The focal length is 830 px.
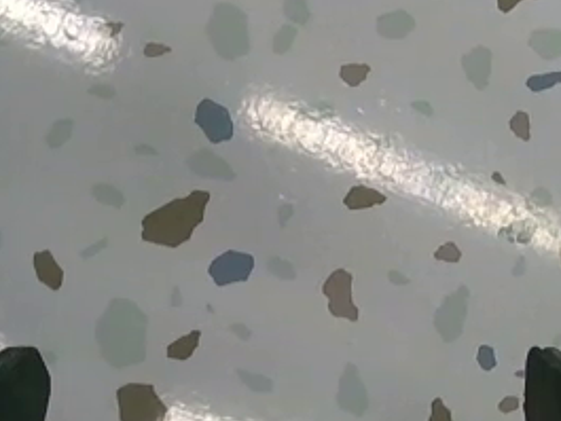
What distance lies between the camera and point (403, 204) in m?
0.30

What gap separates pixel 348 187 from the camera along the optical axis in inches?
11.65

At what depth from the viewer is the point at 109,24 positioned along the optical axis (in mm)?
282

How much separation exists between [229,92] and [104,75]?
0.138 feet

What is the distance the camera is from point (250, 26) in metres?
0.29

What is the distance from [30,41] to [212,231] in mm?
87

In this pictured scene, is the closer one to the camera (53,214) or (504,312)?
(53,214)

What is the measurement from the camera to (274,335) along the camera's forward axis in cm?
29.2

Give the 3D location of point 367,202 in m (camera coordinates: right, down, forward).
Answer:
(0.032, -0.003, 0.297)

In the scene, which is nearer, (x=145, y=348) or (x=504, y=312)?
(x=145, y=348)

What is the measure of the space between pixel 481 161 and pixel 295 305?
0.286ft

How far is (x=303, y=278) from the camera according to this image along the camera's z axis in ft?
0.96

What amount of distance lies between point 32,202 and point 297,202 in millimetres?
89

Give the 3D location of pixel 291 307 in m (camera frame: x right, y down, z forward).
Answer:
(0.004, 0.035, 0.293)

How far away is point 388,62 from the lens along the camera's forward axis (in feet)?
0.98

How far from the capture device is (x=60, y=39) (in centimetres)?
28.0

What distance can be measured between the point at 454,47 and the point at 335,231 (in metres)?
0.08

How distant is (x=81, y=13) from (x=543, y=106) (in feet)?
0.56

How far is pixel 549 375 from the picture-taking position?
13.1cm

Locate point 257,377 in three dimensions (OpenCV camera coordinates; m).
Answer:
(-0.008, 0.059, 0.291)
